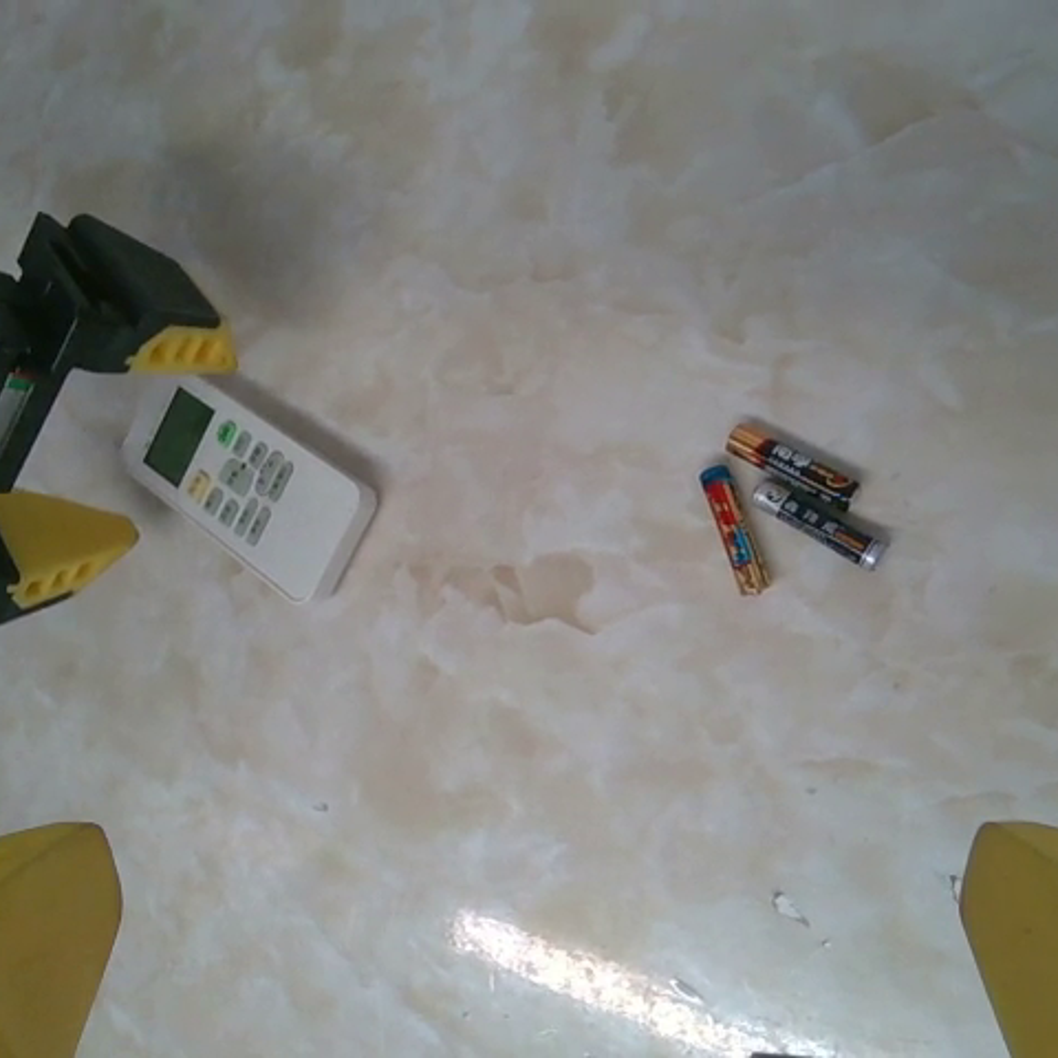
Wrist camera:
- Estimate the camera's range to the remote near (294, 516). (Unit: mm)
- That's 341 millimetres.
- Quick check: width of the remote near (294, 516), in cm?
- 5.5 centimetres, roughly.
